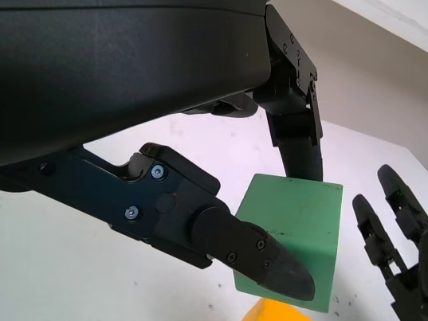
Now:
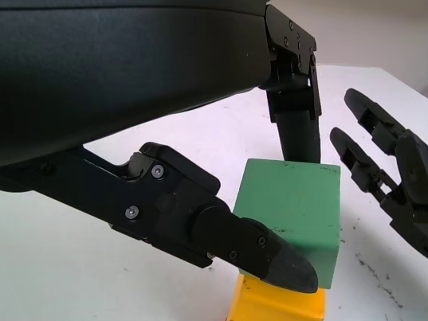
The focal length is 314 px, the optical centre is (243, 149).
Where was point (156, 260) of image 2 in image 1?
[166, 281]
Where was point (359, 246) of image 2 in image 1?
[352, 320]
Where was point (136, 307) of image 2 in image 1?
out of view
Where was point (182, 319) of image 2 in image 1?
out of view
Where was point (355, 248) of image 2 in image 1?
out of view
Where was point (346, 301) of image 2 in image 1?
out of view
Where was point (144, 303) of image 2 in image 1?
out of view
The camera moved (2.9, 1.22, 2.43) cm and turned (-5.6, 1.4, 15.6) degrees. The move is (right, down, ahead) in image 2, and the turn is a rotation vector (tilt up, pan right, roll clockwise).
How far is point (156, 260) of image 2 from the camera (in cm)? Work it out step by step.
Match in image 1: (166, 281)
Lens distortion: small
With the camera's turn undone = (166, 281) rotated by (5.6, -1.4, -15.6) degrees = (194, 263)
Shift in x = 194 - 156 = 38 px
Pixels from centre = 194 - 243 = -49 px
Depth = (focal length * move right - pixels from centre * move ahead) / shift = (314 * 2.9 - (-49) * 2.43) / 38 = (910.6 - (-119.07)) / 38 = 1029.67 / 38 = 27.1 cm
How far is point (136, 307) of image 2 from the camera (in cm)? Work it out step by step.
Match in image 1: out of view, so can't triangulate
Depth ≈ 23.8 cm
